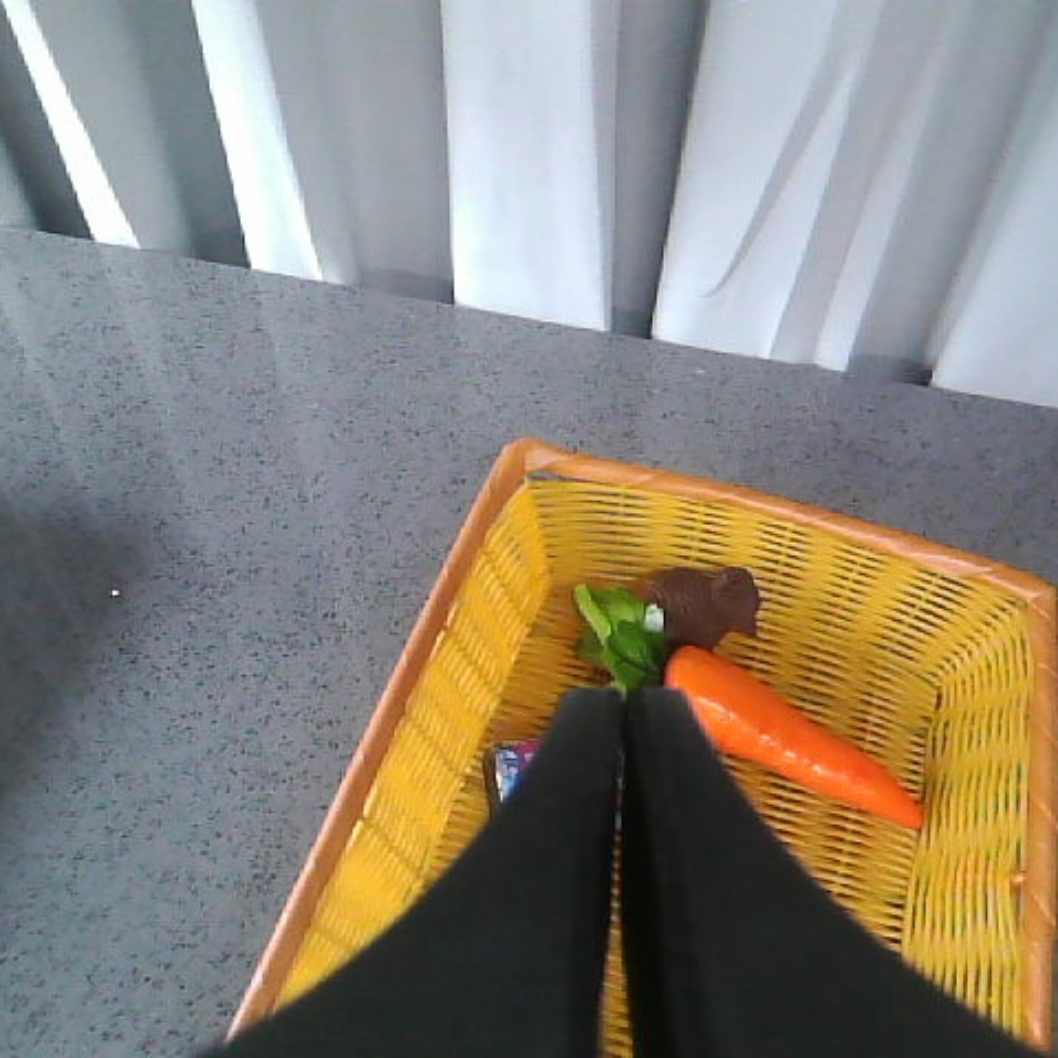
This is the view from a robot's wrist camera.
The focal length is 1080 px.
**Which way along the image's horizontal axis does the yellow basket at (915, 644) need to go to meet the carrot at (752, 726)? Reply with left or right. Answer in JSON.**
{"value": "left"}

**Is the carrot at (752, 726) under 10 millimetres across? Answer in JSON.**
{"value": false}

